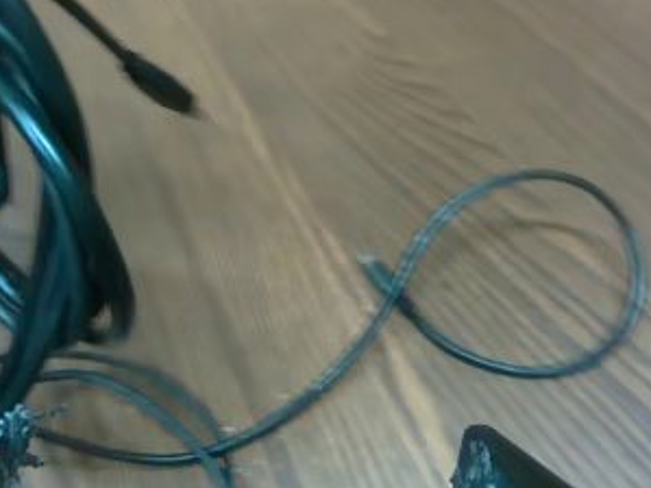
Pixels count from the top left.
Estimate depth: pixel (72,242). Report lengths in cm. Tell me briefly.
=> The camera depth at pixel (72,242) is 11.9 cm.
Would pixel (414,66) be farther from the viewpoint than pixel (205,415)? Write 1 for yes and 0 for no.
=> 1
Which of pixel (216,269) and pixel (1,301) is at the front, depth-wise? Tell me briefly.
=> Depth-wise, of pixel (216,269) and pixel (1,301), the nearer is pixel (1,301).
